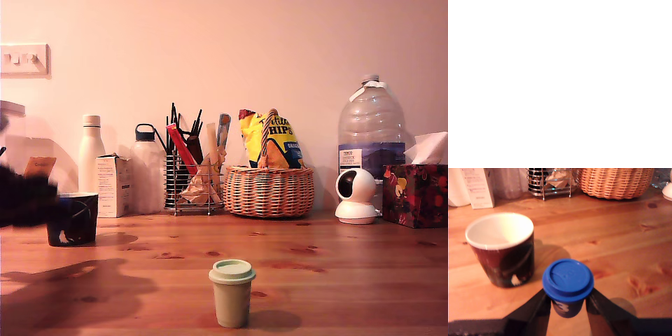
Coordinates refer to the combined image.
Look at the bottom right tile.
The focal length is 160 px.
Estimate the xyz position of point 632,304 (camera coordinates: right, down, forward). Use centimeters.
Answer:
(9.7, 7.0, 21.4)

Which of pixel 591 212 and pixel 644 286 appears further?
pixel 591 212

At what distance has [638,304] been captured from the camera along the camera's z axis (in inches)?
8.42

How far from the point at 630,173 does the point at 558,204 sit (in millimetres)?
206

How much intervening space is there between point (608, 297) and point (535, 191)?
37.0 centimetres

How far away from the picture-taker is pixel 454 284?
0.232 m

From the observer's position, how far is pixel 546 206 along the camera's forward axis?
0.446 m

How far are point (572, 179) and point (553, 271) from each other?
1.429 feet

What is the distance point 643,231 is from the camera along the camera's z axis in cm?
35.5

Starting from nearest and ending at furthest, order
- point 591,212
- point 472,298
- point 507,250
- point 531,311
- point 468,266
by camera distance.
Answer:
point 531,311 < point 507,250 < point 472,298 < point 468,266 < point 591,212

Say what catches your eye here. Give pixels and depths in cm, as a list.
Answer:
- blue lid [568,280]: 10.6 cm
- dark coffee cup [500,250]: 17.8 cm

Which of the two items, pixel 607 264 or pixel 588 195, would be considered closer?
pixel 607 264

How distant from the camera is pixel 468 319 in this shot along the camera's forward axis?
19.3 centimetres

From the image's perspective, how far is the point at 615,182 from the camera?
1.426ft

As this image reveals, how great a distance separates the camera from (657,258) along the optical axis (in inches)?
11.31

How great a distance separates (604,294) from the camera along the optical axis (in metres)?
0.225

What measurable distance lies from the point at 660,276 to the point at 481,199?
430 millimetres

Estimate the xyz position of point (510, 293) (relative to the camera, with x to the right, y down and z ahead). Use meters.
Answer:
(-0.068, 0.058, 0.222)
